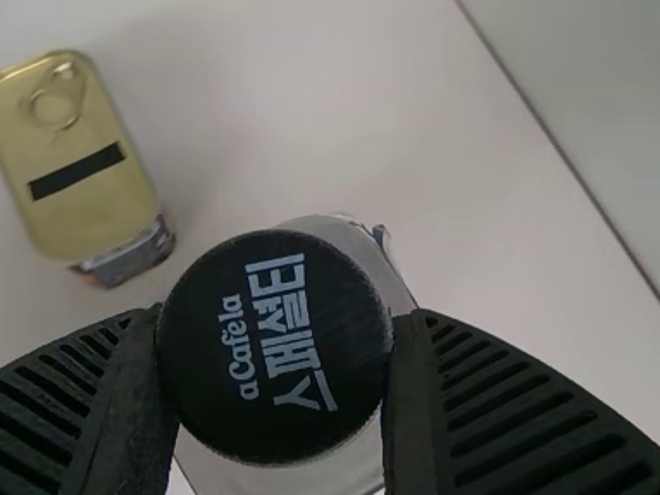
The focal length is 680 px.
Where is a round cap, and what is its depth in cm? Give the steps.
Location: (276, 335)
Opposite edges: (171, 399), (378, 295)
Apparent span = √((378 - 171)² + (399 - 295)²) = 232 px
True span ≈ 3.7 cm
Distance from the camera = focal length · true span / apparent span = 680 · 3.7 / 232 = 10.8 cm
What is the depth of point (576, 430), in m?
0.083
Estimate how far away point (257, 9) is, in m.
0.362
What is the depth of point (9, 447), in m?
0.082
